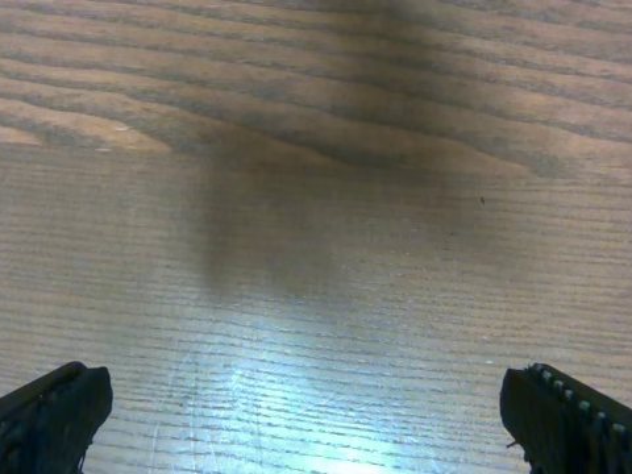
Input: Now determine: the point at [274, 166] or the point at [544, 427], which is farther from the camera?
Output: The point at [274, 166].
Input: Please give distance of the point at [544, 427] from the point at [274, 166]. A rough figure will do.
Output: 14 centimeters.
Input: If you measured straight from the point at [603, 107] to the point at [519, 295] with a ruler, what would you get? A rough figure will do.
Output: 9 centimeters.
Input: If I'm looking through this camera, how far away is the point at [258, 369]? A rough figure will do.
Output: 19 centimeters.
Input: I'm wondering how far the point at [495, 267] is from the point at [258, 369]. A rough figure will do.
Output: 11 centimeters.
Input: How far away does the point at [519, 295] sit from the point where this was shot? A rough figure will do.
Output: 19 centimeters.
